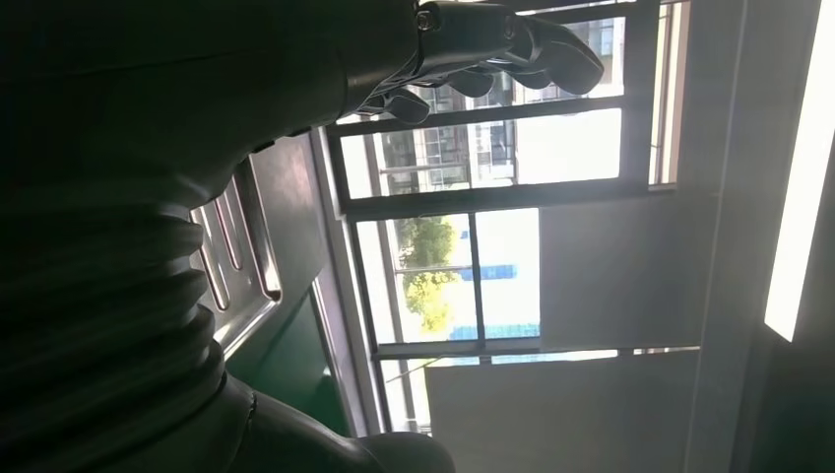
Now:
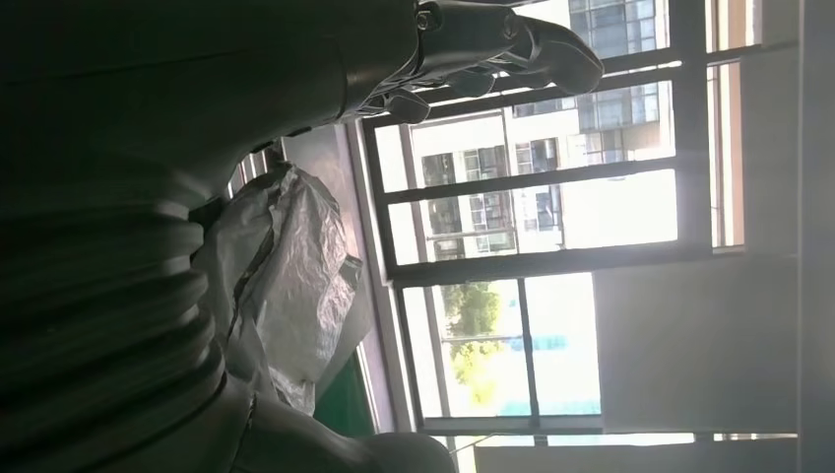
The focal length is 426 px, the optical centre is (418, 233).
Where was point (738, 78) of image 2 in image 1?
[688, 17]
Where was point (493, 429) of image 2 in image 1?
[443, 352]
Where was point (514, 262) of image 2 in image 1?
[466, 197]
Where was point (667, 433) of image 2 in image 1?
[595, 350]
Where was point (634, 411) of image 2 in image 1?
[569, 332]
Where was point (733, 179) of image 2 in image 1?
[673, 120]
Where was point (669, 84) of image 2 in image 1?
[623, 20]
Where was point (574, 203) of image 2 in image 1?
[527, 138]
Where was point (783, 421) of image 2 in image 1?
[691, 336]
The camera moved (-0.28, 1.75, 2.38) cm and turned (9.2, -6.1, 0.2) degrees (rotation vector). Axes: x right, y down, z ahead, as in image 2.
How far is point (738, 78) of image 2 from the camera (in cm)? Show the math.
Same point in image 1: (688, 17)
Lens distortion: small
Corrected for the turn = (688, 17) rotated by (-9.2, 6.1, -0.2) degrees = (734, 84)
Disparity in y = 84 - 78 = 6 px, too small to triangulate
Depth by eye: about 237.2 cm
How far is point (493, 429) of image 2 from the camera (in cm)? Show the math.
Same point in image 1: (443, 352)
Lens distortion: small
Corrected for the turn = (443, 352) rotated by (-9.2, 6.1, -0.2) degrees = (493, 432)
Disparity in y = 432 - 429 = 3 px, too small to triangulate
Depth by eye: about 312.2 cm
